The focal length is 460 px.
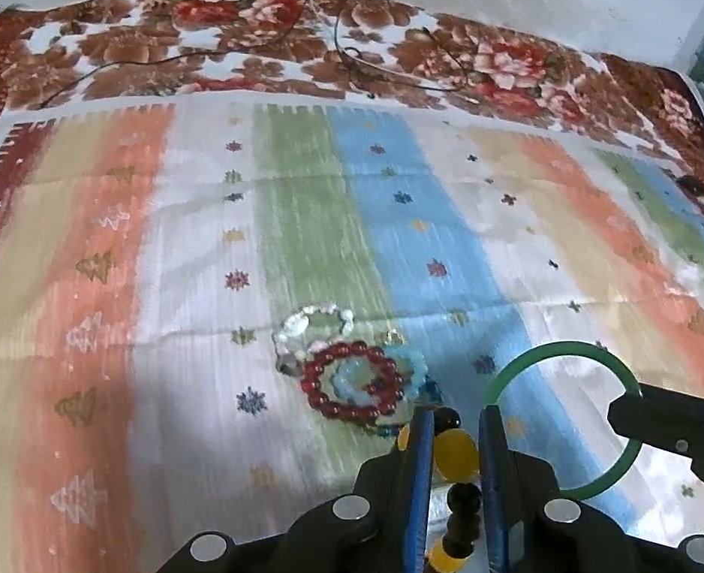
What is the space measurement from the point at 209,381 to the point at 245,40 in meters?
0.70

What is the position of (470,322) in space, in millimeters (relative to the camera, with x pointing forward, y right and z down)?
(403, 106, 32)

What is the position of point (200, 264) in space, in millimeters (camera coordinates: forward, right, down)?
(397, -137, -20)

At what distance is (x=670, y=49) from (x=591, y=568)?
158.2 centimetres

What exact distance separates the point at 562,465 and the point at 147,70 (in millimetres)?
791

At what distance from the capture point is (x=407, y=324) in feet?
1.28

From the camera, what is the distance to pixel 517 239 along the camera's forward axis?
0.50 m

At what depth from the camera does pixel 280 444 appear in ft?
0.97

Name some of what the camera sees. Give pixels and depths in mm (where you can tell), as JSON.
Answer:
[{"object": "red bead bracelet", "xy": [353, 389]}, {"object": "bangle", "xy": [558, 351]}, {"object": "yellow-and-dark beaded bracelet", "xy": [455, 453]}, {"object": "striped blanket", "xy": [147, 303], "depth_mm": 356}]

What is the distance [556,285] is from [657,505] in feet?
0.84

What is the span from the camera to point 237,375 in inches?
12.90

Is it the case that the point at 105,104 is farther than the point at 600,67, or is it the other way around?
the point at 600,67

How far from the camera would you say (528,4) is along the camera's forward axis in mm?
962

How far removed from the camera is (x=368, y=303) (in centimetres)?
40.0

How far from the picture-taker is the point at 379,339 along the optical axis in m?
0.38

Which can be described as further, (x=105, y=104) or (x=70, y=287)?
(x=105, y=104)

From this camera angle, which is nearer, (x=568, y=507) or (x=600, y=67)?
(x=568, y=507)

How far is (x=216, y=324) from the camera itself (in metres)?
0.36
